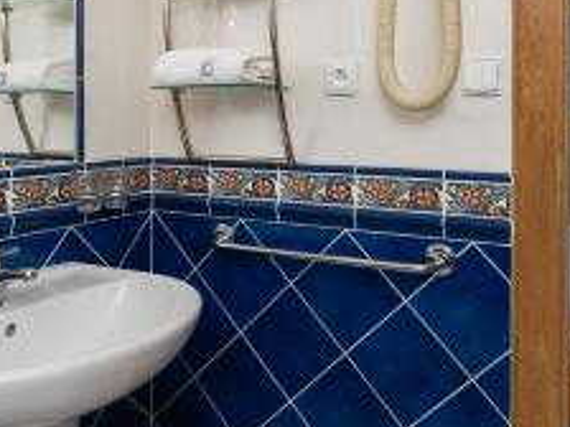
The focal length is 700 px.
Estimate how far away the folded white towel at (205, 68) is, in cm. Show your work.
Edge pixels: (152, 68), (272, 66)
Real size ≈ 24.5 cm
Size in pixels = sqrt((272 - 152)^2 + (68 - 66)^2) = 120 px
Depth = focal length * real size / size in pixels = 700 * 24.5 / 120 = 142.9 cm
